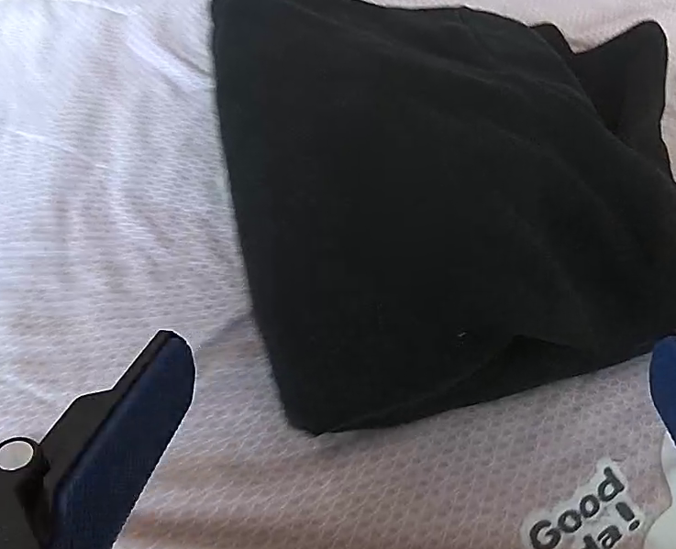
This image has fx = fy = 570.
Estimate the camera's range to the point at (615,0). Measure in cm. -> Looks like 39.1 cm.
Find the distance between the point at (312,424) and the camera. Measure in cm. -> Roughly 18.1 cm.
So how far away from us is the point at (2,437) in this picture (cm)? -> Looks like 17.8 cm.
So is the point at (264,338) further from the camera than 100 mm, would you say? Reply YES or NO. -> YES
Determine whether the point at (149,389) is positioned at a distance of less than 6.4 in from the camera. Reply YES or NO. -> YES
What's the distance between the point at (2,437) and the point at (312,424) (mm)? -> Roughly 118 mm.
